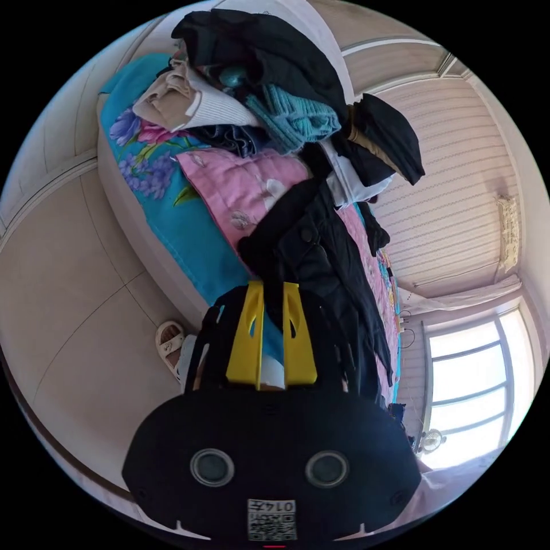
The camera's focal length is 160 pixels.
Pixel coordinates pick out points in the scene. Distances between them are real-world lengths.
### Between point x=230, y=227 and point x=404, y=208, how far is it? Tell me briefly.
Roughly 197.4 centimeters.

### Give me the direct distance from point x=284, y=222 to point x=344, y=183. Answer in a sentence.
They're about 23.7 centimeters apart.

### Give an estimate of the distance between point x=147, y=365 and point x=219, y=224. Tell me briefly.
roughly 57.4 centimeters

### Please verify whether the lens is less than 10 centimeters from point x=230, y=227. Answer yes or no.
No

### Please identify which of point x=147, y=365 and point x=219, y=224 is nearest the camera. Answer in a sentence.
Point x=219, y=224 is closer to the camera.

